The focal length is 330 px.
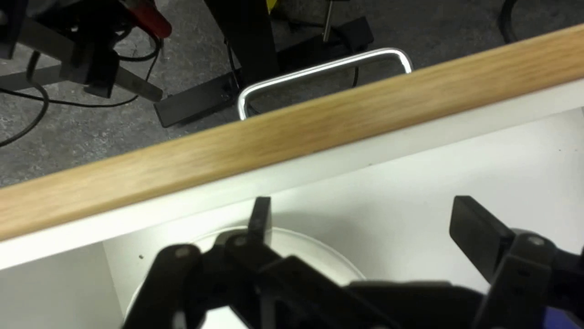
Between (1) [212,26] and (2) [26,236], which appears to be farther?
(1) [212,26]

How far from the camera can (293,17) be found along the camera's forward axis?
3.282 feet

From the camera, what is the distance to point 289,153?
0.116m

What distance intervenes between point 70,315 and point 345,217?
188 millimetres

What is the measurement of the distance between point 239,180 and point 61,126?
43.79 inches

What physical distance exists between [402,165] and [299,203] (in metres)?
0.082

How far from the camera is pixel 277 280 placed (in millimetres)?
89

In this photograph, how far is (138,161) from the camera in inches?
4.69

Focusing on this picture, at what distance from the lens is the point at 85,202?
0.387ft

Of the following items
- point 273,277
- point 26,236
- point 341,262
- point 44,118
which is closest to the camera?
point 273,277

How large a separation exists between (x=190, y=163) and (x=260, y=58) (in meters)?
0.634

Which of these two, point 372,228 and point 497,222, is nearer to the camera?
point 497,222

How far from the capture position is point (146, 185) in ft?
0.384

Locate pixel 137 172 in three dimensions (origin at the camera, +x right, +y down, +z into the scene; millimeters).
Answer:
(-55, 3, 118)

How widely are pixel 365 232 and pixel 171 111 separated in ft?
2.791

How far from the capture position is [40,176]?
99.7 cm

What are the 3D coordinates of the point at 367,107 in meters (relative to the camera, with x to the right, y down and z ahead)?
(0.026, -0.020, 0.118)

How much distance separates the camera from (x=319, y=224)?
250 mm

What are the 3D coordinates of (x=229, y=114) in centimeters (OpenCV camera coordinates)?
(-19.1, -15.3, 100.1)

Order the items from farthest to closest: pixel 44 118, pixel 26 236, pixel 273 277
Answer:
1. pixel 44 118
2. pixel 26 236
3. pixel 273 277

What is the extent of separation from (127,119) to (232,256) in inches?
40.07

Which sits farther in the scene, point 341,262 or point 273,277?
point 341,262

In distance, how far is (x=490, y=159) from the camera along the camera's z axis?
24.8cm
